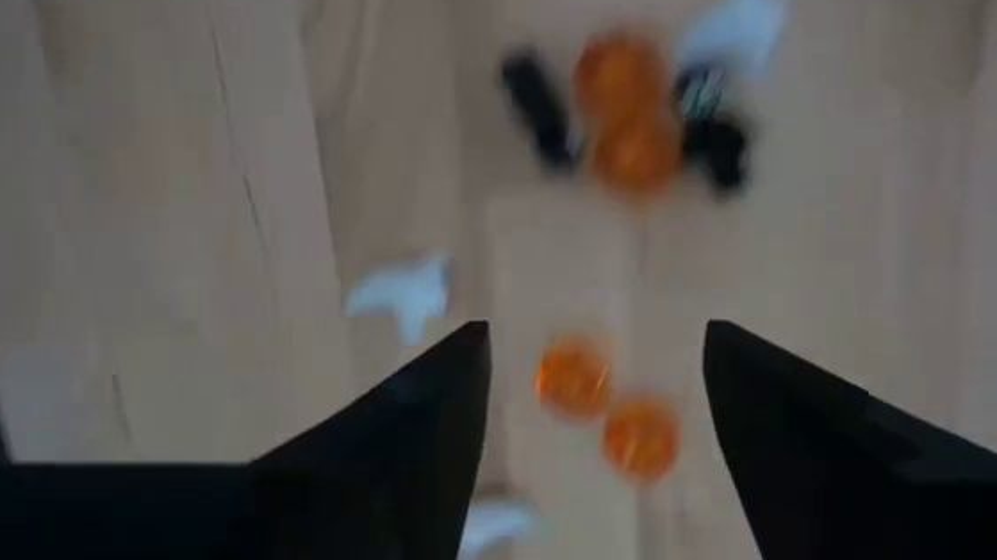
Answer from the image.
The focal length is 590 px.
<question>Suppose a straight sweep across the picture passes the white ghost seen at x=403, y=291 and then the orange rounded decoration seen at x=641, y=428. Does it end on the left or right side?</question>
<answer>right</answer>
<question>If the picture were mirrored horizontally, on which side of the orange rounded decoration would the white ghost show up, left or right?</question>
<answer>right</answer>
